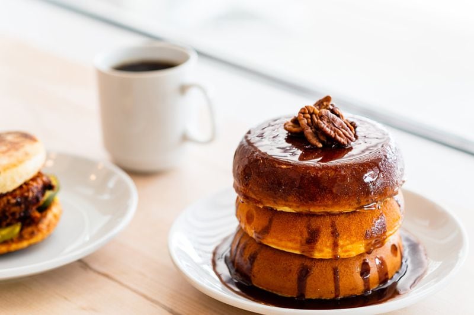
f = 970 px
The maximum extent of the top pancake with glaze at pixel 317,169 is roughly 10.4 centimeters.
Side to side, the width of the white coffee mug at pixel 147,106 is about 10.4 centimeters.
The actual length of the pancake at pixel 313,269 is close to 10.1 centimeters.
The top pancake with glaze at pixel 317,169 and the white coffee mug at pixel 147,106 differ in depth, and the closer of them is the top pancake with glaze.
From where the picture was taken, the pancake at pixel 313,269 is about 59.8 centimeters away.
